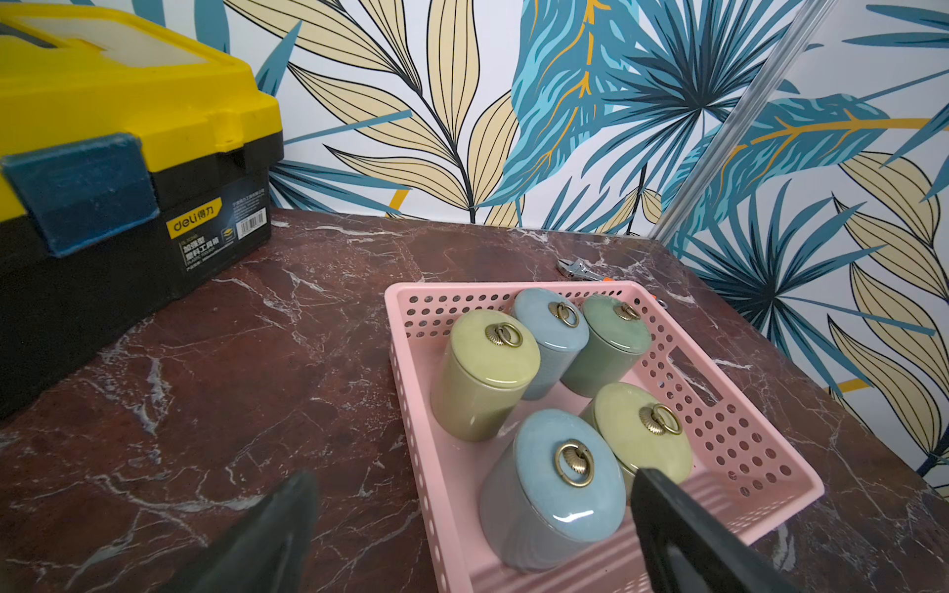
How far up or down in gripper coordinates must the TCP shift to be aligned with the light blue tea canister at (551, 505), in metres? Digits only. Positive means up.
-0.105
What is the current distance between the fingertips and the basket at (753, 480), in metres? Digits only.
0.379
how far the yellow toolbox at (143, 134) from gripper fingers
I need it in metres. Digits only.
0.297
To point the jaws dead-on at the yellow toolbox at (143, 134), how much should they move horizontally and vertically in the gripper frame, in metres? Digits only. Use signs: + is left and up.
(0.221, 0.078)
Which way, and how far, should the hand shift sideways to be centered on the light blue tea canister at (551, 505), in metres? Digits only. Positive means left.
-0.046
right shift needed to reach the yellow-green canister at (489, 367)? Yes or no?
yes
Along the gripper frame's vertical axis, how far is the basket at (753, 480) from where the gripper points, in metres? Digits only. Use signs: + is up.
-0.212
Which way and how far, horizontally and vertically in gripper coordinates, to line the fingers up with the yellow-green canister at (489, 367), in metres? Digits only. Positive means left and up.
(-0.012, -0.075)
